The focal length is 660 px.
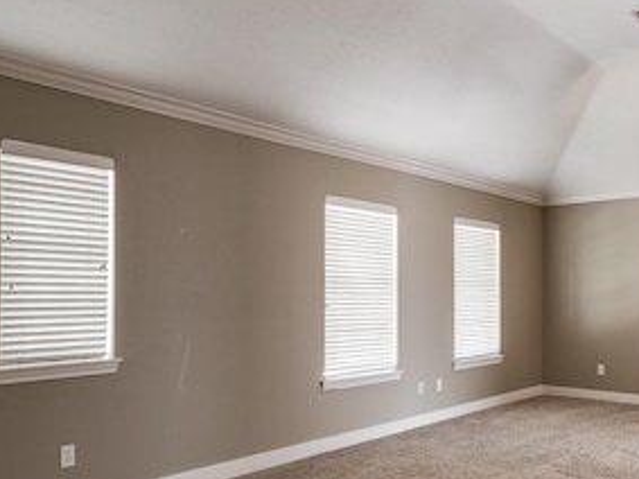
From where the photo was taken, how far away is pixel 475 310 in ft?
23.7

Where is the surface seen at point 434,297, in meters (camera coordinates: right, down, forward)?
(1.20, 0.60, 6.66)

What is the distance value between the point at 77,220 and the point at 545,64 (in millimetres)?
3903

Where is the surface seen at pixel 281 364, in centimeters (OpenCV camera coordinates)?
(-27, 100, 535)

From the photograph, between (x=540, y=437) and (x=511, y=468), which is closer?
(x=511, y=468)

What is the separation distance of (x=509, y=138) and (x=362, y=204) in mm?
1811

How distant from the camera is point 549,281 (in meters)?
8.13

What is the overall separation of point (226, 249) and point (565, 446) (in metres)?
3.29

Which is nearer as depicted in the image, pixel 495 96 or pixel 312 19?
pixel 312 19

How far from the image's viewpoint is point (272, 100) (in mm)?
5064

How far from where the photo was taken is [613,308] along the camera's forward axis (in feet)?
24.5

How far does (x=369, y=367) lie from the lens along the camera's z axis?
603cm

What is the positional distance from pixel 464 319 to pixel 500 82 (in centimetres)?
266

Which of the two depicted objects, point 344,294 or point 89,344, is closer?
point 89,344

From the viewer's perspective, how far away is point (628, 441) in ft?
17.8

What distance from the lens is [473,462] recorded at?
16.5 feet

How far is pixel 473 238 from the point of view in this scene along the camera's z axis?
727 cm

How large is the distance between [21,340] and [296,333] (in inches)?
77.9

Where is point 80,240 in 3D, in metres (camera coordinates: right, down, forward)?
(-1.43, 0.02, 4.46)

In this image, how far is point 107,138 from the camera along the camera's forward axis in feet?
15.1

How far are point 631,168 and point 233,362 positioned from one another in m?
4.91
